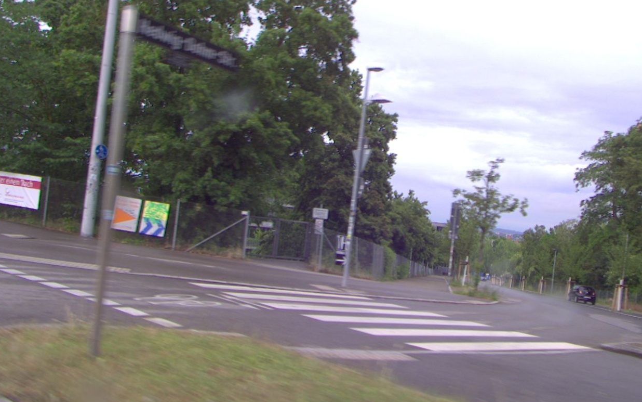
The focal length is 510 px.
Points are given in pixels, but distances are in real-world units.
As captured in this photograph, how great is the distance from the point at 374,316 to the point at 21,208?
13.7 metres

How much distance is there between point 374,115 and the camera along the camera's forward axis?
35.1 metres

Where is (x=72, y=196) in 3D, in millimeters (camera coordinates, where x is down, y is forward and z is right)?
(-107, 19318, -8590)

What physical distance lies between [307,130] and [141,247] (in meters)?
7.71

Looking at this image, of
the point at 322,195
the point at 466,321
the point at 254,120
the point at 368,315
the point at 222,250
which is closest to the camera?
the point at 368,315

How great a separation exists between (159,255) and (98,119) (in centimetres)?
478

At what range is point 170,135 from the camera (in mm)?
17752

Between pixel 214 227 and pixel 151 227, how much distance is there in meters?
2.04

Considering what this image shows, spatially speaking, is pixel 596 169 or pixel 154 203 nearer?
pixel 154 203

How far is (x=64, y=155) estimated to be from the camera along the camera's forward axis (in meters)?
17.2

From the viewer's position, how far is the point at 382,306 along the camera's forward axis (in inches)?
461

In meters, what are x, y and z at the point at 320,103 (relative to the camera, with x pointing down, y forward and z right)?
(-3.35, 18.64, 0.04)

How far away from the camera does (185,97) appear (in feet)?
54.2

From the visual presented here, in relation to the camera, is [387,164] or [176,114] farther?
[387,164]

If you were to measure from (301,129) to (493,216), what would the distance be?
28.7 ft

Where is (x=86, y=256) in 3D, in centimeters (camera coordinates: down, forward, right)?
(126, 1278, -542)

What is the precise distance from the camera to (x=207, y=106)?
16.2 metres

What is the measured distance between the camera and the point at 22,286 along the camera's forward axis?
27.2 ft

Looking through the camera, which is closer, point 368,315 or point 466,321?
point 368,315

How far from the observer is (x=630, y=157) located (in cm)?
3750

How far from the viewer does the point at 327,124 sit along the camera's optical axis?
18.7 meters

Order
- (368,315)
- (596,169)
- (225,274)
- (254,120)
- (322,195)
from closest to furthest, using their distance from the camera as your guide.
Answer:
(368,315), (225,274), (254,120), (322,195), (596,169)

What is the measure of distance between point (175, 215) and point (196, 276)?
17.9 ft
